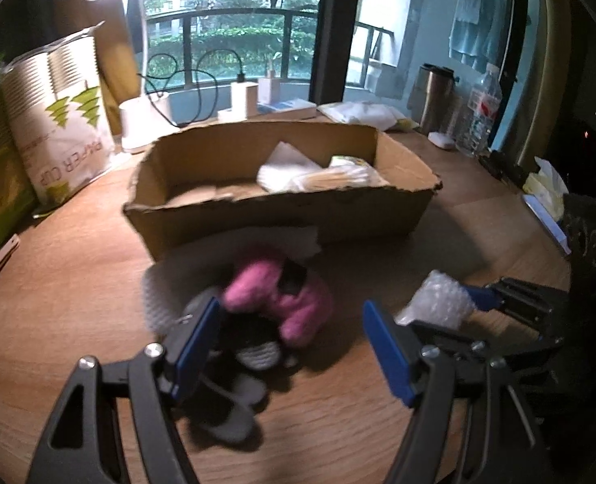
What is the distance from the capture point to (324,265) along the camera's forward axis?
0.689ft

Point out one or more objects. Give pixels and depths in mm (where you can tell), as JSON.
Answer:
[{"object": "open cardboard box", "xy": [274, 216], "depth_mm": 171}, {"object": "water bottle", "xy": [477, 114]}, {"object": "pink plush toy", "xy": [283, 300], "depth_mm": 151}, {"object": "steel mug", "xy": [433, 93], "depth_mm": 415}, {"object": "paper cup pack", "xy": [60, 110]}]

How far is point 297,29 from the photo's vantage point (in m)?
1.401

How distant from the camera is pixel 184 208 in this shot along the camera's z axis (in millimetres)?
144

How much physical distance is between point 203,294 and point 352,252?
13.7 centimetres

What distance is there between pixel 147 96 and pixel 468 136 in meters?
0.650

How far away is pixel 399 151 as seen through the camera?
9.93 inches

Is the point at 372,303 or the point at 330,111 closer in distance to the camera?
the point at 372,303

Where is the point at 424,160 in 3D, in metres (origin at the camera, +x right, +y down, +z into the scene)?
(0.228, -0.145, 0.388)

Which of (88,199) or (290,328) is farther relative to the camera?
(88,199)

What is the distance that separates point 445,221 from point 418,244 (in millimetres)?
73

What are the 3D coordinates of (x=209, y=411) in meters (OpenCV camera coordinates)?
(-0.049, 0.097, 0.112)

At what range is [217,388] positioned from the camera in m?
0.118

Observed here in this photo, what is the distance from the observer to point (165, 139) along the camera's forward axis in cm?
21.8

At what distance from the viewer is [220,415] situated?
0.115m

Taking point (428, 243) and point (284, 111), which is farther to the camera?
point (284, 111)

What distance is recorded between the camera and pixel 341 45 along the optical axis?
0.453 m

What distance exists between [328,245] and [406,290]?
3.23 inches
